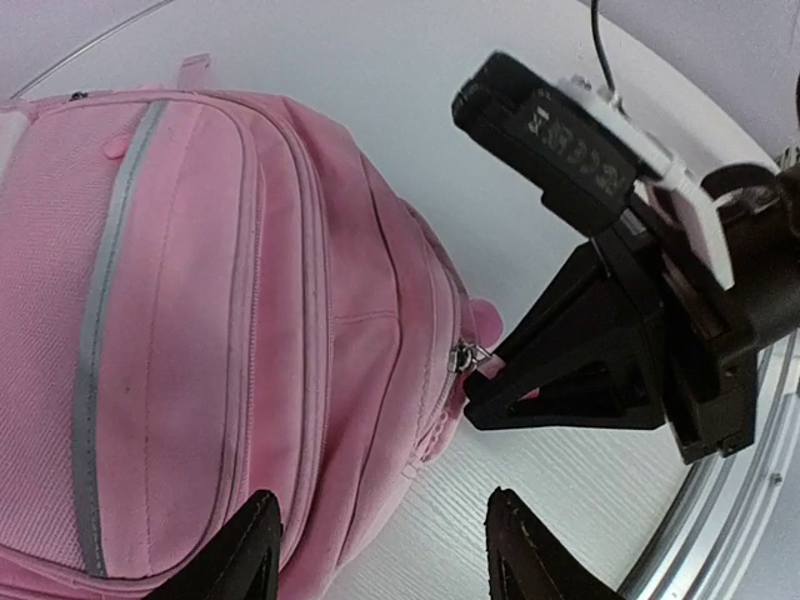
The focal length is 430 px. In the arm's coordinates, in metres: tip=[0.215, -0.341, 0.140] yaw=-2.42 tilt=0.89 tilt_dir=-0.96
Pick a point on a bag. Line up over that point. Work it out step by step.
Bag: pixel (234, 321)
Going straight down, the gripper lands at: (366, 495)
Error right in the picture ≈ -0.053 m
Error up in the picture ≈ 0.060 m
Picture right, in the arm's axes = (cos(yaw), sin(yaw)) = (cos(-2.42), sin(-2.42)) = (-0.751, -0.661)
Picture up, in the arm's axes = (-sin(yaw), cos(yaw)) = (0.661, -0.751)
Move = error right · picture right + error up · picture up = -0.053 · (-0.751, -0.661) + 0.060 · (0.661, -0.751) = (0.079, -0.010) m
Goal = tip + move = (0.215, -0.341) + (0.079, -0.010) = (0.294, -0.351) m
Distance to move = √(0.079² + (-0.010)²) = 0.080 m
Lined up before moving (within 0.02 m)? 0.080 ≥ 0.02, so no
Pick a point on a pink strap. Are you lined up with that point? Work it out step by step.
Pink strap: pixel (193, 78)
Going straight down, the gripper lands at: (366, 495)
Error right in the picture ≈ -0.168 m
Error up in the picture ≈ 0.329 m
Picture right, in the arm's axes = (cos(yaw), sin(yaw)) = (cos(-2.42), sin(-2.42)) = (-0.751, -0.661)
Picture up, in the arm's axes = (-sin(yaw), cos(yaw)) = (0.661, -0.751)
Move = error right · picture right + error up · picture up = -0.168 · (-0.751, -0.661) + 0.329 · (0.661, -0.751) = (0.344, -0.136) m
Goal = tip + move = (0.215, -0.341) + (0.344, -0.136) = (0.559, -0.477) m
Distance to move = √(0.344² + (-0.136)²) = 0.370 m
Lined up (within 0.02 m)? 0.370 ≥ 0.02, so no
